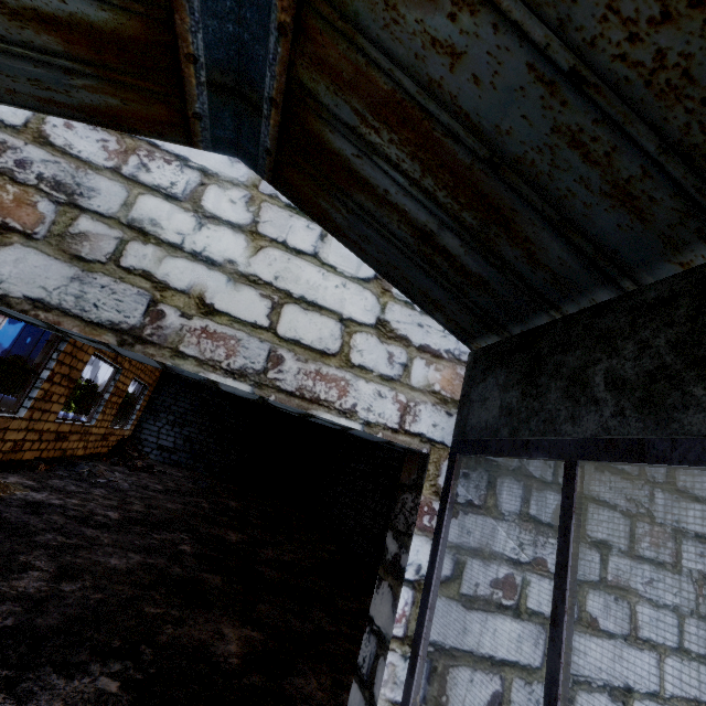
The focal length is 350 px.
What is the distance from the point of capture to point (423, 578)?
5.97ft

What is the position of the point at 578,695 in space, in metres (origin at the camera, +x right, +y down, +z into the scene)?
(1.24, 1.88, 1.94)

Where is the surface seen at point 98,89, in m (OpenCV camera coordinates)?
(-1.18, -1.22, 1.64)

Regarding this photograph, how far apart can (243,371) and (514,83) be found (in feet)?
5.08

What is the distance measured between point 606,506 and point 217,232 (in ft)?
9.57

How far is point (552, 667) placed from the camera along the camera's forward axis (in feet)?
3.58

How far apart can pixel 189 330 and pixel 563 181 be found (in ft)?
5.50

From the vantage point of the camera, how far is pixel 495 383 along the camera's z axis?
1867mm

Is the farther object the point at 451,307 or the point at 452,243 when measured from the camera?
the point at 451,307

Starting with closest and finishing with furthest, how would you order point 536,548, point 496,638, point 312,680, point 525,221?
point 525,221
point 496,638
point 536,548
point 312,680

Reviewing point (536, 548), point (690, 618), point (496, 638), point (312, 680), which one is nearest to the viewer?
point (496, 638)

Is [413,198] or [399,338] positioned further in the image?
[399,338]

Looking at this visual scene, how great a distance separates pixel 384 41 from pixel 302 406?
4.94ft

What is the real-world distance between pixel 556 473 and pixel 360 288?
5.57ft

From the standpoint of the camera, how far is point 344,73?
1.30 meters

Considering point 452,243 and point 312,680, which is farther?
point 312,680

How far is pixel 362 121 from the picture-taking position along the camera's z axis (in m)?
1.42

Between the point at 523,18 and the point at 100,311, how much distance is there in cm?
190

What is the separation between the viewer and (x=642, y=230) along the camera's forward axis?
116cm

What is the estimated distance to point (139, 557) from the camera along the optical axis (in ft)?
17.2

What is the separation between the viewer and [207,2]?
1.32 m

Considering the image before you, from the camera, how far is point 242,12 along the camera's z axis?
134cm

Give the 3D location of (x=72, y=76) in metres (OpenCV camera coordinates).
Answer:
(-1.26, -1.24, 1.58)
